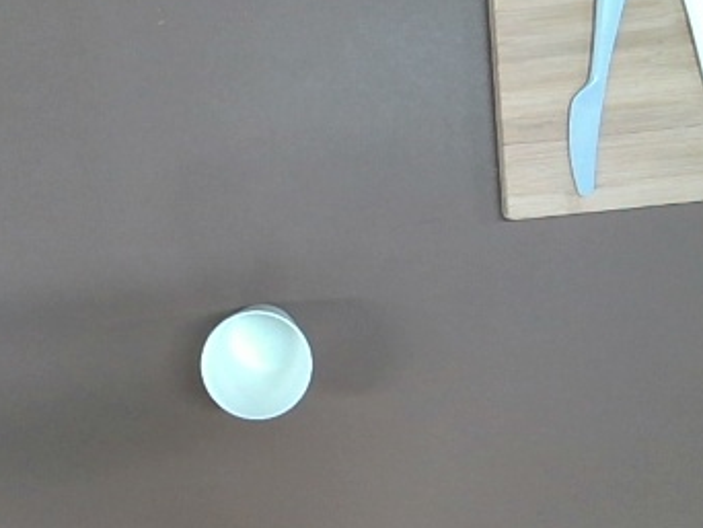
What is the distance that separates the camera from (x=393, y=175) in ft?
1.98

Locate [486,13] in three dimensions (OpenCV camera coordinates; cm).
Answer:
(9.6, -18.0, 59.3)

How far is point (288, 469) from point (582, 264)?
10.95 inches

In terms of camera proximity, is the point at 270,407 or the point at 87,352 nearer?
the point at 270,407

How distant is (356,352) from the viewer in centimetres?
62.1

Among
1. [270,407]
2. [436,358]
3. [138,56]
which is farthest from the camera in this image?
[436,358]

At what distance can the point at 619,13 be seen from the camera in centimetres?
58.6

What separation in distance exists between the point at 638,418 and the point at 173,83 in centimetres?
44.0

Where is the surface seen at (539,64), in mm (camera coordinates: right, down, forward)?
(133, -142, 589)

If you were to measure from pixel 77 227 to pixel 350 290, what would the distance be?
0.22 metres

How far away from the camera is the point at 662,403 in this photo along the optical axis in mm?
637

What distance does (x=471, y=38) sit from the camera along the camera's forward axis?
1.951 ft

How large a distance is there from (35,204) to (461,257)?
32.8cm

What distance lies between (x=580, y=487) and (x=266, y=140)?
36.9 centimetres

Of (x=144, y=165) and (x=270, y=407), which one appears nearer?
(x=270, y=407)

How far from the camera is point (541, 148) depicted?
1.957ft

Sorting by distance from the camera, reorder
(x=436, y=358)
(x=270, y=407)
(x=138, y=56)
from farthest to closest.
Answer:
(x=436, y=358) → (x=138, y=56) → (x=270, y=407)

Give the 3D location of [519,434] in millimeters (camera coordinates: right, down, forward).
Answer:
(131, 135, 635)

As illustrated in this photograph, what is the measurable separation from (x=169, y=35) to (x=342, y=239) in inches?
7.77

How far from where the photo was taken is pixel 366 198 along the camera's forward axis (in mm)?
606

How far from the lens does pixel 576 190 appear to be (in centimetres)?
60.2

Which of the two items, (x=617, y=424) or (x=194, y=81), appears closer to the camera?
(x=194, y=81)

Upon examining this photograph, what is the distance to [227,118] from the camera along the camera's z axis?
593mm
